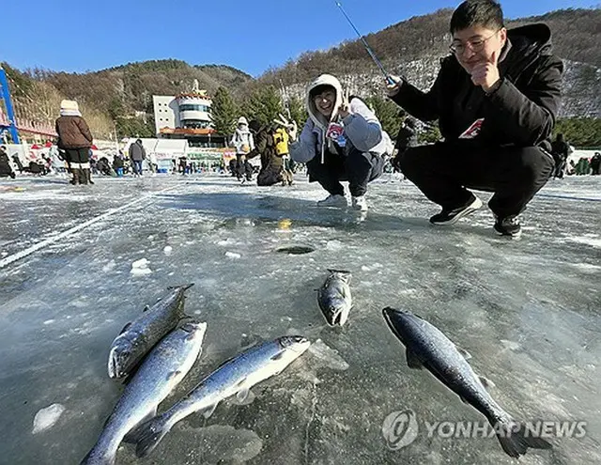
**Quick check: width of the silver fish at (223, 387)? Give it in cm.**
about 7.2cm

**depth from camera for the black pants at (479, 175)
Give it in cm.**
about 164.7cm

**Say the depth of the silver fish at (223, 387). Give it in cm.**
about 74.8cm

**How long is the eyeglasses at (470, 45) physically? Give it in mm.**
about 170mm

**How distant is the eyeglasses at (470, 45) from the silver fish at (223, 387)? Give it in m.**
about 1.252m

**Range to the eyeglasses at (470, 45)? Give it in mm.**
about 1307mm

